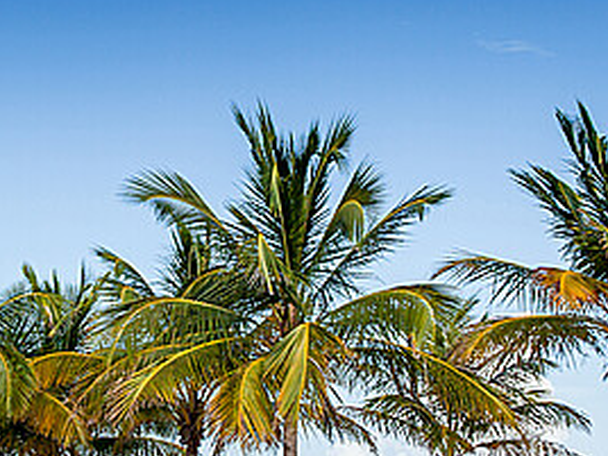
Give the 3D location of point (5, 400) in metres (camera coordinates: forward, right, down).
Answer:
(18.92, -4.49, 2.59)

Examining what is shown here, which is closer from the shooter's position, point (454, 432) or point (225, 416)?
point (225, 416)

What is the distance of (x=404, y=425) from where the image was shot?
22.2m

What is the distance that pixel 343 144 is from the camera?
63.3 feet

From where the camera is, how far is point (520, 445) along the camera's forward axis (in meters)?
22.5

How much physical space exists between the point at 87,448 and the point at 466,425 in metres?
6.47

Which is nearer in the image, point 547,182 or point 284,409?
point 284,409

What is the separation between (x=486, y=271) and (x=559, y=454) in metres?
5.61

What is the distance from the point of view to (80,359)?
20253mm

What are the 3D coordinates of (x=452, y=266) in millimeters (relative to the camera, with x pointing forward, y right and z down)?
(18613, 2141, 564)

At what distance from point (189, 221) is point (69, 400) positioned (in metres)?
3.63

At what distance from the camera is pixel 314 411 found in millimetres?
18131

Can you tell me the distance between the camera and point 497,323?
18.4 meters

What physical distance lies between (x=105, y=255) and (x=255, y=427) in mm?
4301

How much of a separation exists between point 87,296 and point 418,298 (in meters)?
7.14

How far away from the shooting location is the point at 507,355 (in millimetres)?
18977

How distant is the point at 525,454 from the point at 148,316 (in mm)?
8239

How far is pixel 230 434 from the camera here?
17850mm

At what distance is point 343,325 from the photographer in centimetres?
1810

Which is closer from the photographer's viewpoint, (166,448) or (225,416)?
(225,416)

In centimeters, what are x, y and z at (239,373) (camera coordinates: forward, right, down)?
(1742, -89, 199)
